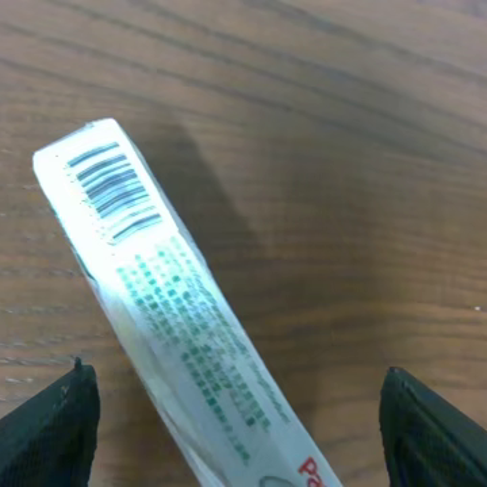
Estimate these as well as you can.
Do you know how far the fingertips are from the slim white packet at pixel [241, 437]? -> 0.9 centimeters
